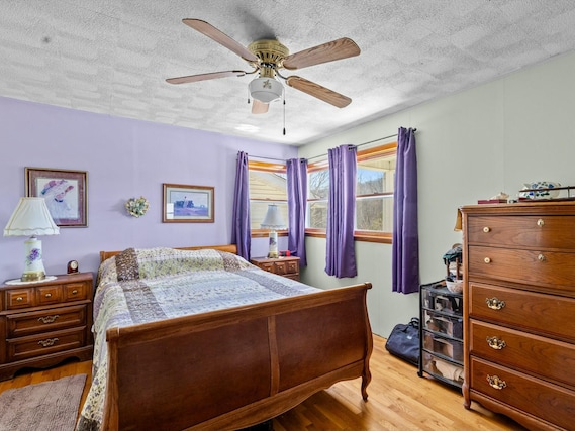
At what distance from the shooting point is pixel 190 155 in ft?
12.9

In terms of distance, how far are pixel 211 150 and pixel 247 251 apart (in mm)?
1422

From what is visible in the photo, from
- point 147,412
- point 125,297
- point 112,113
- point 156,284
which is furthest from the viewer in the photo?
point 112,113

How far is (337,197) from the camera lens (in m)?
3.82

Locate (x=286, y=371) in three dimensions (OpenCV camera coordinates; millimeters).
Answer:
(-3, 957, 1864)

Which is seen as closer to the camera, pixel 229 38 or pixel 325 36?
pixel 229 38

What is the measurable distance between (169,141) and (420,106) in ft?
9.47

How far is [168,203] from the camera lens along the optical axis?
3789mm

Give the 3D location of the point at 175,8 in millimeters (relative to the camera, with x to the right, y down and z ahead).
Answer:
(-596, -1107, 1657)

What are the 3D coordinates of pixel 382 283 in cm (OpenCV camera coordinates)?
(108, 76, 340)

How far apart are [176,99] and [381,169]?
234cm

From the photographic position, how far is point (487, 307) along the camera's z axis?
6.36 ft

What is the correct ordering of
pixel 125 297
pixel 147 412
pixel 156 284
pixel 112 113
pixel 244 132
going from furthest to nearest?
pixel 244 132, pixel 112 113, pixel 156 284, pixel 125 297, pixel 147 412

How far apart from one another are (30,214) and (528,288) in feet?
12.7

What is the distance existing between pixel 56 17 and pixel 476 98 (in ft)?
9.82

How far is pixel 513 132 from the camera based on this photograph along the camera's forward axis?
7.57 feet

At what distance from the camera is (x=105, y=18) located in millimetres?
1751

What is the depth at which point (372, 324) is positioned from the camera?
354cm

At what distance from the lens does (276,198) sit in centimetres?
473

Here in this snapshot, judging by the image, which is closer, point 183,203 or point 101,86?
point 101,86

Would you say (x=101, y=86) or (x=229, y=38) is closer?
(x=229, y=38)

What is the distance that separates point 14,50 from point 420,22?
2.62 meters

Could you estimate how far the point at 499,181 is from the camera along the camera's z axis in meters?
2.38
